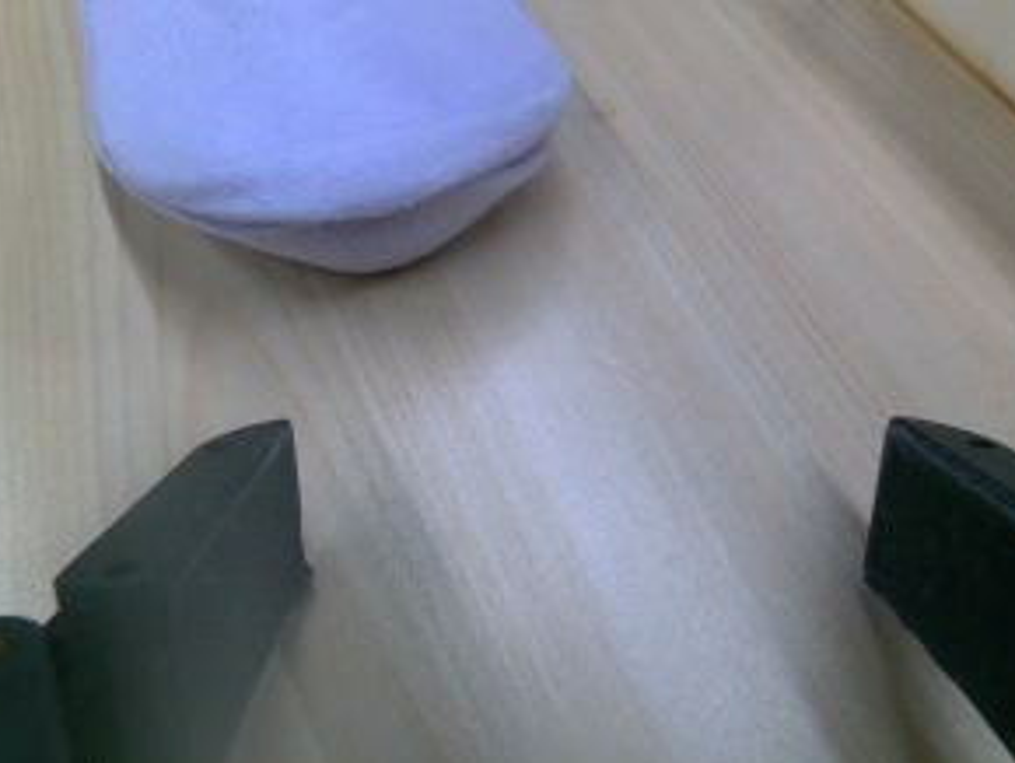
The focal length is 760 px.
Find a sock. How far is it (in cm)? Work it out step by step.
Pixel: (323, 127)
Opposite edges: (96, 136), (551, 136)
Size in pixels = 551 - 96 = 455 px
Real size ≈ 7.5 cm
Distance from the camera = focal length · real size / size in pixels = 760 · 7.5 / 455 = 12.5 cm
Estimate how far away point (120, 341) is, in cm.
12.5
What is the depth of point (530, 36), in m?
0.138
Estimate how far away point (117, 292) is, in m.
0.130
